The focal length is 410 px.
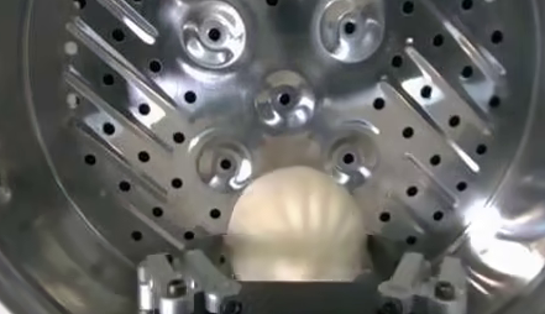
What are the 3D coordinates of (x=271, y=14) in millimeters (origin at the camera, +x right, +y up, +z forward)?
(-1, 75, 210)

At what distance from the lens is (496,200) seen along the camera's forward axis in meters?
0.24

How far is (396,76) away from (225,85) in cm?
9.4

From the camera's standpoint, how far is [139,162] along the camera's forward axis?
0.24 meters

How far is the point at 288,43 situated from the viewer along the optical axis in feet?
0.70

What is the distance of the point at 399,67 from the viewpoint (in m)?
0.22

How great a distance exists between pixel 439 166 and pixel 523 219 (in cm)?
5.1

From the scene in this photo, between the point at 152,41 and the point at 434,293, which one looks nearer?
the point at 434,293

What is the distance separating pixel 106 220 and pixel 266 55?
0.453ft

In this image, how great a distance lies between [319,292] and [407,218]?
11.1cm

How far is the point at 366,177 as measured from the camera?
0.790 ft

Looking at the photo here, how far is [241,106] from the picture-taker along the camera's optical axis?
22.7 centimetres

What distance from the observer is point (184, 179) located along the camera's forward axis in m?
0.24

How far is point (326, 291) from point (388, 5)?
14.6 centimetres

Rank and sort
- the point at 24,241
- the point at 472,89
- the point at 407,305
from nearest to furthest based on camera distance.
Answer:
1. the point at 407,305
2. the point at 24,241
3. the point at 472,89

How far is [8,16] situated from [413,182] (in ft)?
0.76

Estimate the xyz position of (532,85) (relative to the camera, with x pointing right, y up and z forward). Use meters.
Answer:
(0.143, 0.039, 0.218)

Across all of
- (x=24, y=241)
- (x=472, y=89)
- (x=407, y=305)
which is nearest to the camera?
(x=407, y=305)

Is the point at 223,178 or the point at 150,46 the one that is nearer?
the point at 150,46

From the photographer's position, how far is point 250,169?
0.784 ft

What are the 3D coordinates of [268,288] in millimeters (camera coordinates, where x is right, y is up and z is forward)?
(-1, -53, 164)

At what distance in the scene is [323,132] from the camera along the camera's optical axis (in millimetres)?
232

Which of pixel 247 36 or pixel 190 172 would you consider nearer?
pixel 247 36
